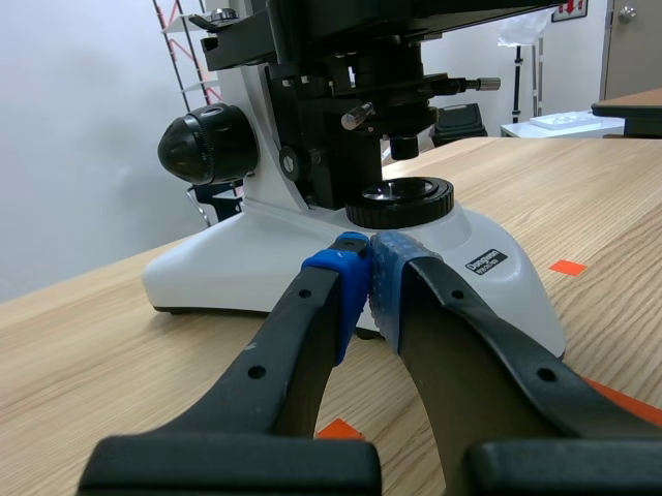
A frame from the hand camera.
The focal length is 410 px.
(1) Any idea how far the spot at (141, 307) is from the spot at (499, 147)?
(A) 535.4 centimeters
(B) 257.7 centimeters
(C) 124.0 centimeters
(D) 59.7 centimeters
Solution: (D)
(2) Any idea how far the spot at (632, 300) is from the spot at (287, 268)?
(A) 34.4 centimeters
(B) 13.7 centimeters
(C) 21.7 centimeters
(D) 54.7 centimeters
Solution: (C)
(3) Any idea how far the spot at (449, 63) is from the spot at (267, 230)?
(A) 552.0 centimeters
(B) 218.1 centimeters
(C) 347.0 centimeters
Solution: (B)
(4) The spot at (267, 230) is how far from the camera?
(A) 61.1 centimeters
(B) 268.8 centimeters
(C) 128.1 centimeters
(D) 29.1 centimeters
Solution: (D)
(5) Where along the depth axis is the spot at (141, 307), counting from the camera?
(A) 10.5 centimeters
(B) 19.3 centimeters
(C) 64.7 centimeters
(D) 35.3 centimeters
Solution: (D)
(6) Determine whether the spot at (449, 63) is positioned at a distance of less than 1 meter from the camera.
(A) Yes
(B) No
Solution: (B)
